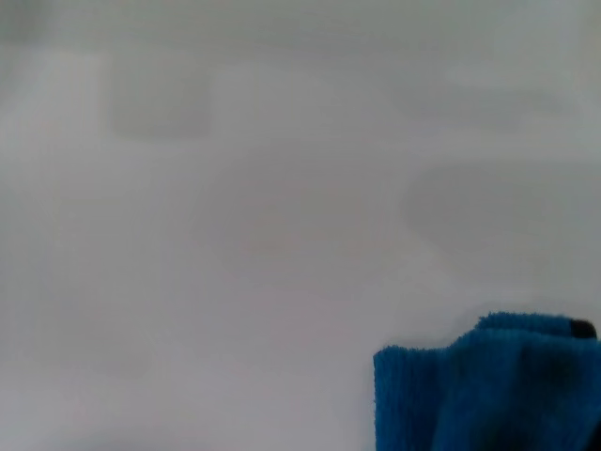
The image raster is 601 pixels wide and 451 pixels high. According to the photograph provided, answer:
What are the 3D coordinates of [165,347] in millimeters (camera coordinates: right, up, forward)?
(-55, -47, 223)

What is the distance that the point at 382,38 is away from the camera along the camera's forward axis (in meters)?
0.252

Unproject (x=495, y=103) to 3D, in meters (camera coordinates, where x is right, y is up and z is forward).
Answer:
(0.082, 0.053, 0.249)

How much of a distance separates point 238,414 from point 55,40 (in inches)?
6.82

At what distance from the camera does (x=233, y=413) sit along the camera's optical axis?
0.718 feet

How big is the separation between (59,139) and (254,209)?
87 mm

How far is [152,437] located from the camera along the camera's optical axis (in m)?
0.217

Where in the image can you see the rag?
(488, 387)

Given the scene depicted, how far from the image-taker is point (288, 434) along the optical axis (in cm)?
21.8

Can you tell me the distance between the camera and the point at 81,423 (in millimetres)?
218

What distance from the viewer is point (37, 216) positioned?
23.2 cm

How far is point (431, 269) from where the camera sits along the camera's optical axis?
9.14 inches

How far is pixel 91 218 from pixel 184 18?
9.5cm

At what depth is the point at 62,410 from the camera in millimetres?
218

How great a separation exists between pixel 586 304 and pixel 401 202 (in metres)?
0.083
